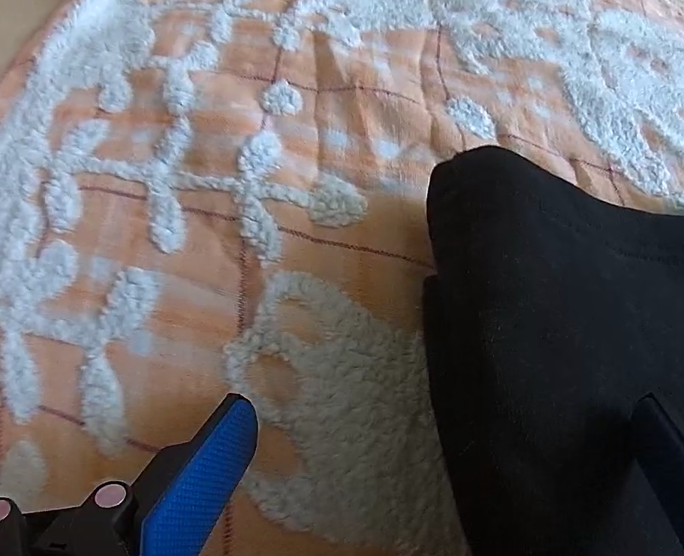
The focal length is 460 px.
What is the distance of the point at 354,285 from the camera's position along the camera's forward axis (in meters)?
0.142

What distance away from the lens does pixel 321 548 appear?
10.8 cm

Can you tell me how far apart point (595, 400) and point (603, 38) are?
26.5 centimetres

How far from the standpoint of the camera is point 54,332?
5.00 inches

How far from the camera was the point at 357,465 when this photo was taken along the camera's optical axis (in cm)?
11.9

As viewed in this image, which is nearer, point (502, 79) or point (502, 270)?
point (502, 270)

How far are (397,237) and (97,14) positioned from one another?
0.216m

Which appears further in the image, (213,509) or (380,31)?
(380,31)

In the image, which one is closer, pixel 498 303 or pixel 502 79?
pixel 498 303

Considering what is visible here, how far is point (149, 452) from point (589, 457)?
4.52 inches

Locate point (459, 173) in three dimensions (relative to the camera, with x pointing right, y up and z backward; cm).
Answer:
(3.2, 2.9, -12.2)

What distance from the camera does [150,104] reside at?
0.171 m

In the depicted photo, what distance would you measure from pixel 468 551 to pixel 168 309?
0.111 meters

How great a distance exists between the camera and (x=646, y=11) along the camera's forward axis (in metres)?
0.290

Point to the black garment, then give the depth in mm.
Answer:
(652, 367), 105 mm

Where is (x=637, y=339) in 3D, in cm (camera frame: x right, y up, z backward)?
(8.0, -1.8, -10.8)

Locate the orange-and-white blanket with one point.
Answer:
[157,216]

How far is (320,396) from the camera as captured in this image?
0.126 m

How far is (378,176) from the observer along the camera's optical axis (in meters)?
0.163
